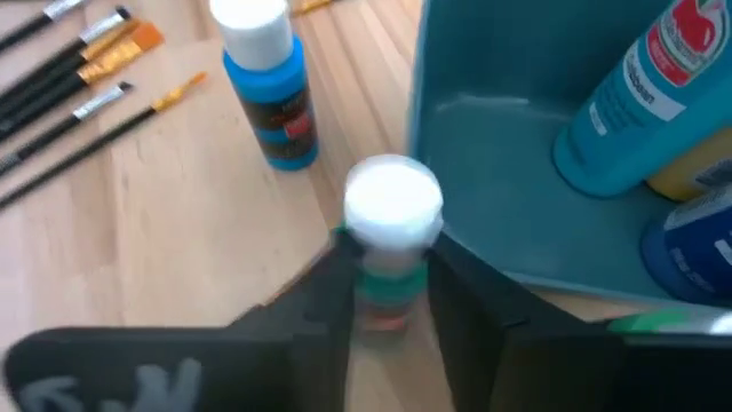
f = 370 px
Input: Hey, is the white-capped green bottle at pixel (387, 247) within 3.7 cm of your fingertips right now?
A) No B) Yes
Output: B
